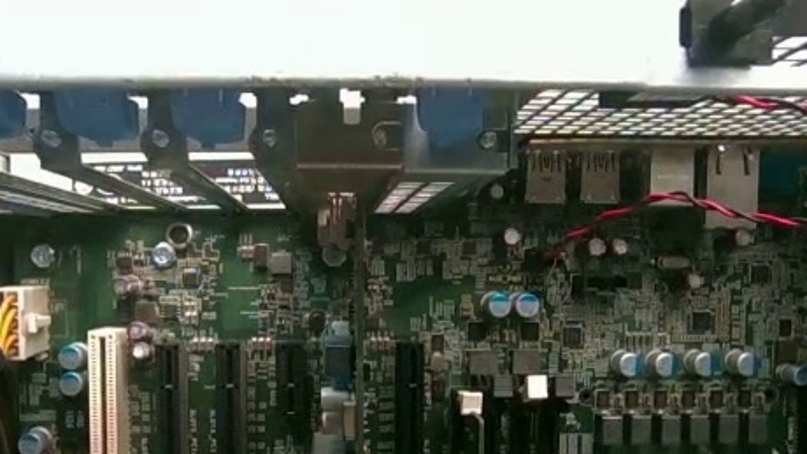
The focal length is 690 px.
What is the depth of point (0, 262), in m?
0.239
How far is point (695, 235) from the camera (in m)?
0.240
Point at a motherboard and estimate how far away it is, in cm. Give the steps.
Position in the image: (562, 404)
Endpoints: (21, 365), (797, 408)
Apparent size = √((797 - 21)² + (408 - 365)²) = 777 px
True size ≈ 27.4 cm
Distance from the camera = focal length · true size / apparent size = 690 · 27.4 / 777 = 24.3 cm
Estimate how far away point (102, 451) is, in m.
0.228
